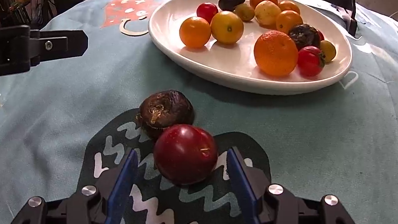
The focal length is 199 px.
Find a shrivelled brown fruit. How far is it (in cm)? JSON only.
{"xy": [165, 113], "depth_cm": 14.4}
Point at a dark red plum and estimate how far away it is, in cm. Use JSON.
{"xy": [186, 153], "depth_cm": 10.9}
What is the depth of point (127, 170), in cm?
9.8
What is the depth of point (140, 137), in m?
0.16
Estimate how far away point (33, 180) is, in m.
0.13
